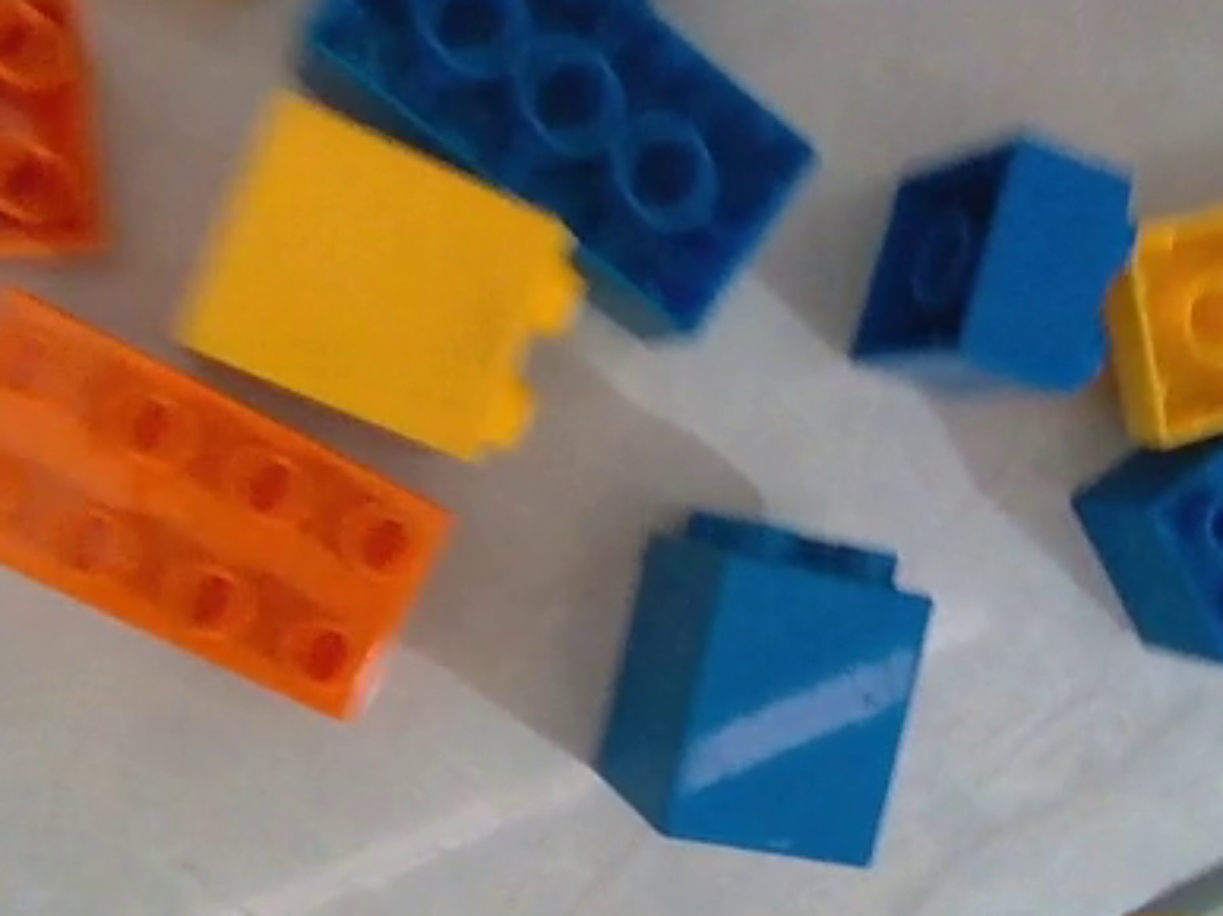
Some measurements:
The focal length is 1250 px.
In a left-right flipped copy of this picture, which side would the longer blue brick at (x=560, y=93) be on relative to the yellow brick at (x=371, y=273), left or right?
A. left
B. right
A.
Would a person facing the camera see the yellow brick at (x=371, y=273) to the right of the longer blue brick at (x=560, y=93)?
A. yes
B. no
A.
